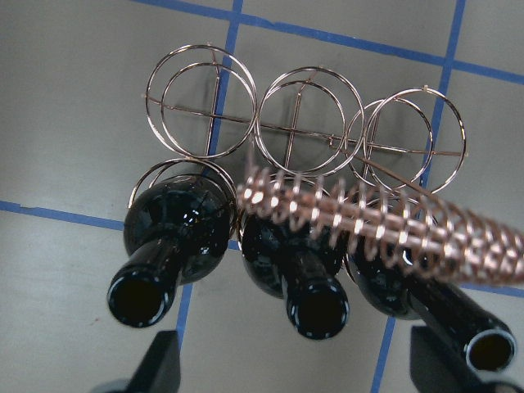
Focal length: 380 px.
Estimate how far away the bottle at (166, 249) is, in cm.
24.4
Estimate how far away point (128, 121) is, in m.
0.397
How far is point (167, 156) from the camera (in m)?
0.404
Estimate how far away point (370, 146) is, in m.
0.411
